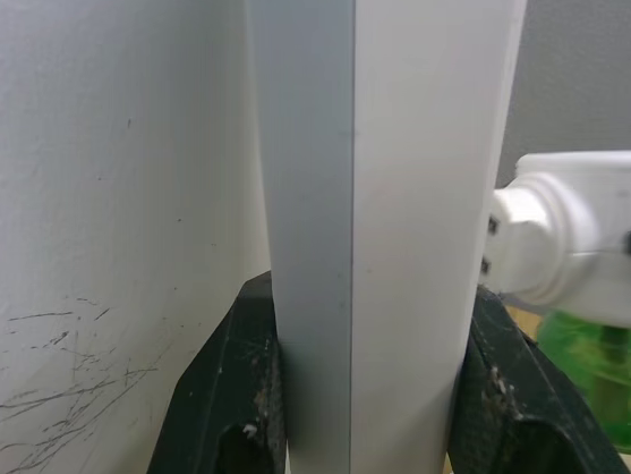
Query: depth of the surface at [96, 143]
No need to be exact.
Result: 86 millimetres
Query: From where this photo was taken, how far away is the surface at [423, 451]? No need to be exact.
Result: 72 millimetres
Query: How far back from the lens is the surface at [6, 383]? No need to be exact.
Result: 80 millimetres
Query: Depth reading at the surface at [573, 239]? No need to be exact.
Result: 93 millimetres
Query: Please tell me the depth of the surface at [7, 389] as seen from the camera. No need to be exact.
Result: 81 millimetres
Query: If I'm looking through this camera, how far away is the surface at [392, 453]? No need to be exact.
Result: 70 millimetres
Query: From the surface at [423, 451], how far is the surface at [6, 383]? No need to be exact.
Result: 75 millimetres
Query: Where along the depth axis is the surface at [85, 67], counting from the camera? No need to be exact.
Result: 80 millimetres
